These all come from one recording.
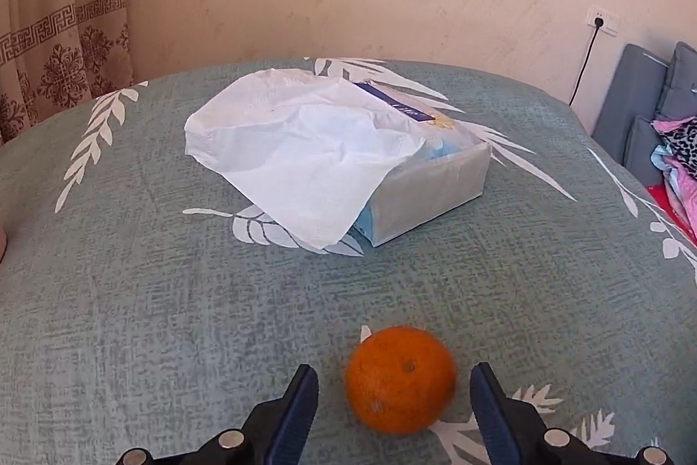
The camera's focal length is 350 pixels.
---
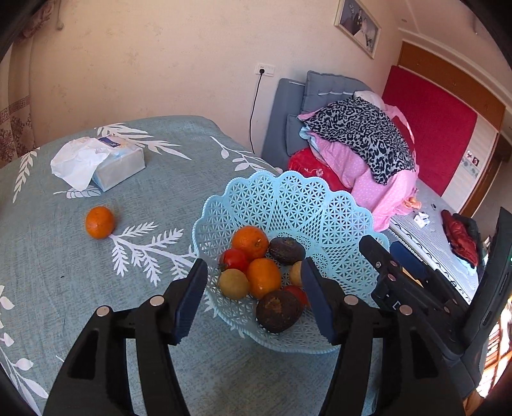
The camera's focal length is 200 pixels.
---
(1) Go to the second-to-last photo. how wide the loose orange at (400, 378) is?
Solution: 3.9 centimeters
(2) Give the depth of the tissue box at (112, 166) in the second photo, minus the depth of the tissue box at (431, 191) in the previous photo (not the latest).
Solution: 5.8 centimeters
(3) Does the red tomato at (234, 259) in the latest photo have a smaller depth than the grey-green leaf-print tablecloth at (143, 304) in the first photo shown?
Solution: no
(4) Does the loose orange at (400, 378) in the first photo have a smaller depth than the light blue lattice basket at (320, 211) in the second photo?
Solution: yes
